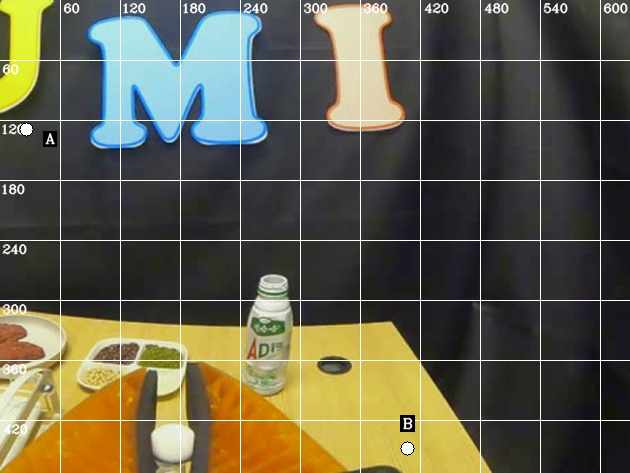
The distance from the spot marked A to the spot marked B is 907 millimeters.
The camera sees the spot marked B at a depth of 481 millimeters.
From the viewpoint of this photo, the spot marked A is 707 millimeters away.
